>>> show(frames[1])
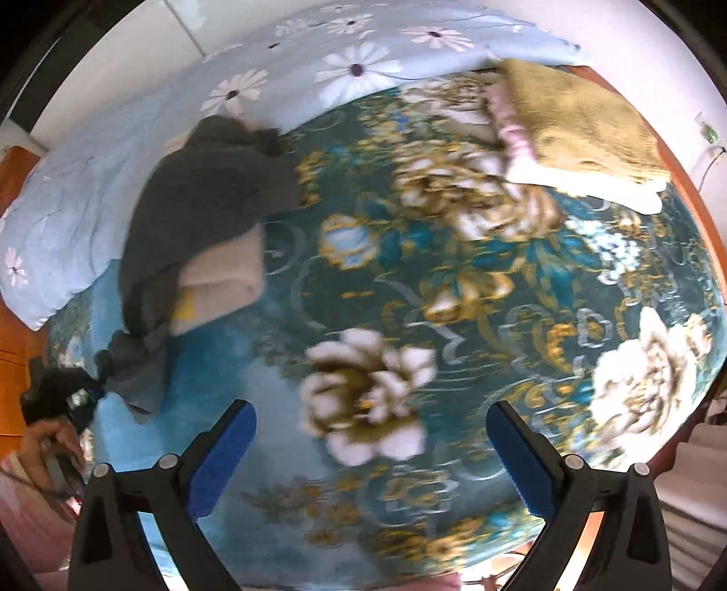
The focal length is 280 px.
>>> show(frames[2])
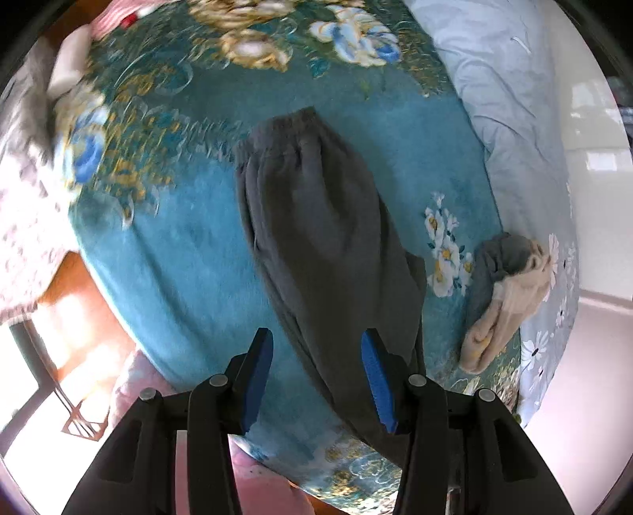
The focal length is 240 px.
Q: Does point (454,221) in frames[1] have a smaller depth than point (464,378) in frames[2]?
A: Yes.
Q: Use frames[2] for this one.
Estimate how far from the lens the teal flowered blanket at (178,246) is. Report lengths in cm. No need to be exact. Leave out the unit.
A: 26
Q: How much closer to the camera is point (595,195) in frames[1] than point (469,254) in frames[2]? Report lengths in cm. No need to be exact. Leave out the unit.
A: 11
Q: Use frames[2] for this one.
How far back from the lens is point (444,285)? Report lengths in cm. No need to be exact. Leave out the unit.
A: 41
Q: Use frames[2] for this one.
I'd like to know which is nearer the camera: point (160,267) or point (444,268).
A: point (160,267)
